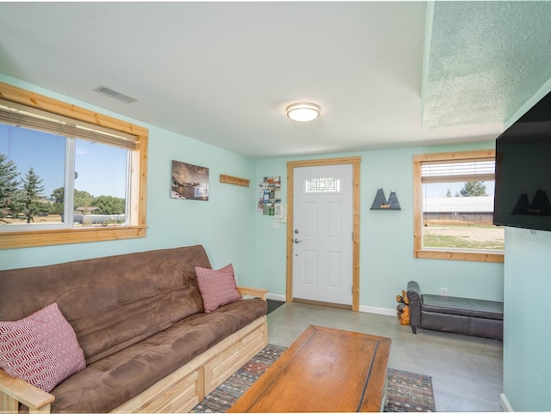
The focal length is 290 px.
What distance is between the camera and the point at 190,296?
9.26 feet

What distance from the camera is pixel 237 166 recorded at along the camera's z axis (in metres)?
4.47

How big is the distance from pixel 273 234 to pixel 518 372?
3.45 metres

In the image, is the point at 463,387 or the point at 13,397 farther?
the point at 463,387

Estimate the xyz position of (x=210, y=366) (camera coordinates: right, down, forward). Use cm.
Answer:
(-50, 122, 225)

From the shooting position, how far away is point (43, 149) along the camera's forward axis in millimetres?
2244

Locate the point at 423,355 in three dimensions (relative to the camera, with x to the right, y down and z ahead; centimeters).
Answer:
(147, 147, 285)

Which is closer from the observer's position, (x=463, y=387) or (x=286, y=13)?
(x=286, y=13)

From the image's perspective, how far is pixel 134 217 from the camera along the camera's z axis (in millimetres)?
2916

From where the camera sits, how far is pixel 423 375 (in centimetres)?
249

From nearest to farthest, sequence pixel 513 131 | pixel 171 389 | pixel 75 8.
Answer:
pixel 75 8
pixel 513 131
pixel 171 389

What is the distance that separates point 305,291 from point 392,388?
229cm

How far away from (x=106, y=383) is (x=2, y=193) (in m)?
1.49

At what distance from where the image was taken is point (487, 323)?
10.1 ft

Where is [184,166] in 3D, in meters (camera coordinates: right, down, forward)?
(-1.07, -0.48, 3.44)

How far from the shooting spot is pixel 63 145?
236 centimetres

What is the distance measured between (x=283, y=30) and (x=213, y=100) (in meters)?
1.10

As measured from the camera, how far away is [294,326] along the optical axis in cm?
358

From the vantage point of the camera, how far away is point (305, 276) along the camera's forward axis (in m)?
4.57

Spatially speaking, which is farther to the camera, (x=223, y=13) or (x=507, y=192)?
(x=507, y=192)

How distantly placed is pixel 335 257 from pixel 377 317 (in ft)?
3.26

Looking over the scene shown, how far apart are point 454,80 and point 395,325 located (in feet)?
10.1

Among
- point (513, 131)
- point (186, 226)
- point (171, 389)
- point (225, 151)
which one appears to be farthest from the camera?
point (225, 151)
